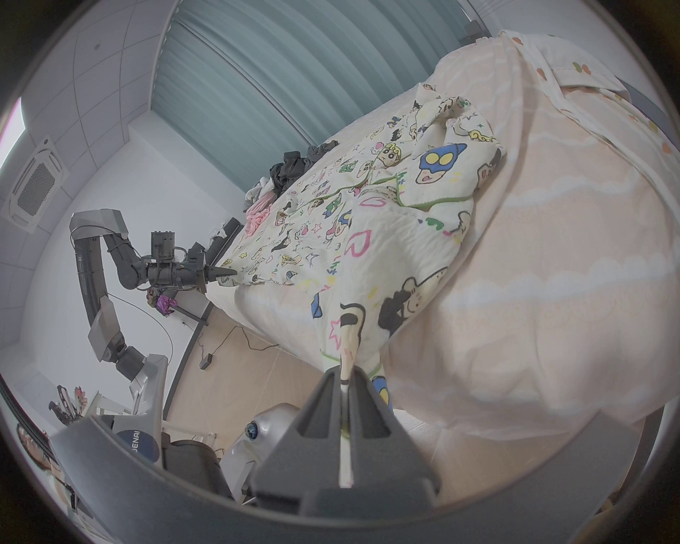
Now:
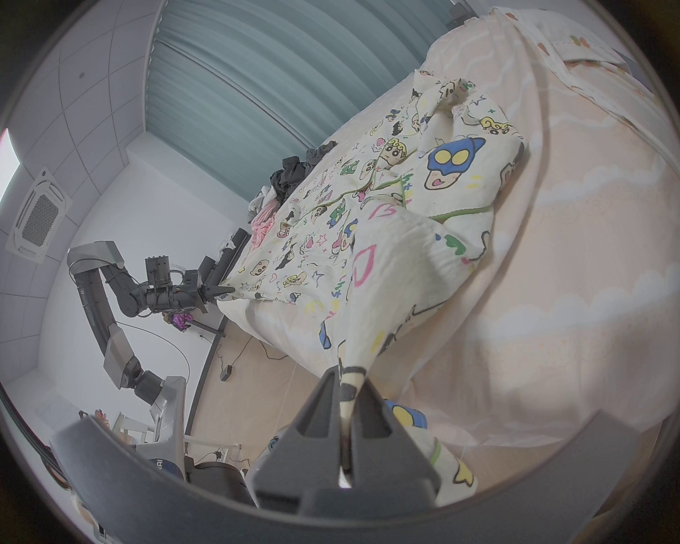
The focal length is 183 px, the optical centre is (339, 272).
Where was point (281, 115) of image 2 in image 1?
[287, 109]
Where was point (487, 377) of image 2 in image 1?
[453, 337]
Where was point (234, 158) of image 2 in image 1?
[235, 147]
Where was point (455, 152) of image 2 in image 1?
[443, 155]
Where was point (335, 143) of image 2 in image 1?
[336, 143]
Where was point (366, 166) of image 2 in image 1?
[363, 166]
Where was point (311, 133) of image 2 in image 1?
[314, 129]
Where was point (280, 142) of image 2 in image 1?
[282, 135]
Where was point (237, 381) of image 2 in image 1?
[216, 370]
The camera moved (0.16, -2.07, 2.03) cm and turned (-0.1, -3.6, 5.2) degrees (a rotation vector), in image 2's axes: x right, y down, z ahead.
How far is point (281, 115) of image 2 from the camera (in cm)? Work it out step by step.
Match in image 1: (287, 109)
Lens distortion: too large to triangulate
Depth ≈ 138.3 cm
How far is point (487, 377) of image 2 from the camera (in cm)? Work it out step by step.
Match in image 1: (453, 337)
Lens distortion: too large to triangulate
Depth ≈ 6.6 cm
